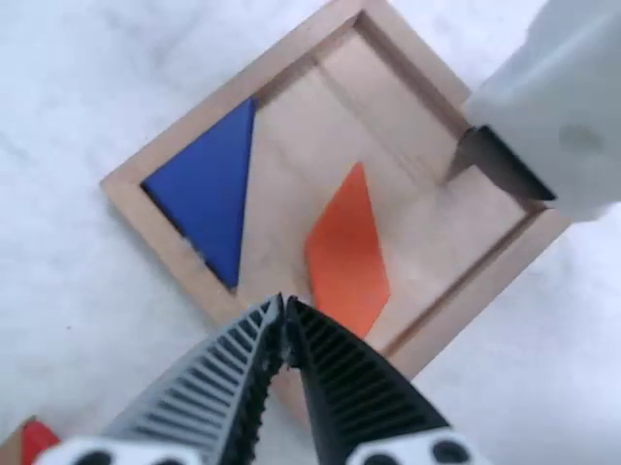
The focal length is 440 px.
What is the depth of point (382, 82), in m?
0.167
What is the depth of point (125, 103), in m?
0.165
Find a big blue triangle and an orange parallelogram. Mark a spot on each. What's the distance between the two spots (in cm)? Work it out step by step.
Big blue triangle: pixel (209, 189), depth ≈ 15.6 cm
Orange parallelogram: pixel (348, 256), depth ≈ 15.6 cm
Offset in the image plane ≈ 5.5 cm
Depth offset = 15.6 - 15.6 = 0.0 cm
Distance = √(offset in the image plane² + depth offset²) = √(5.5² + 0.0²) = 5.5 cm
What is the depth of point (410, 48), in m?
0.166
